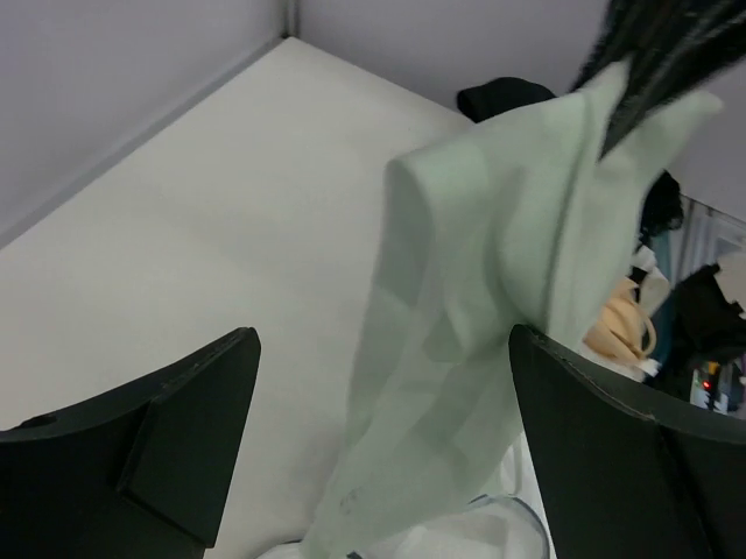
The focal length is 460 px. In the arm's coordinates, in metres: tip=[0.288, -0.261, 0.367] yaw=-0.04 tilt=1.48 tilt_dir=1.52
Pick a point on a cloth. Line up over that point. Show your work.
Cloth: at (511, 227)
Spot straight below the gripper: (344, 504)
Error right in the picture ~ 0.030 m
Error up in the picture ~ 0.011 m
Picture right, in the arm's axes = (cos(yaw), sin(yaw)) = (cos(-0.04), sin(-0.04)) = (0.999, -0.040)
Picture up, in the arm's axes = (-sin(yaw), cos(yaw)) = (0.040, 0.999)
Move = error right * picture right + error up * picture up = 0.030 * (0.999, -0.040) + 0.011 * (0.040, 0.999) = (0.030, 0.010) m
New position = tip + move = (0.288, -0.261) + (0.030, 0.010) = (0.318, -0.251) m
Length of the move = sqrt(0.030**2 + 0.010**2) = 0.032 m
Lined up already (within 0.02 m)? 0.032 >= 0.02, so no
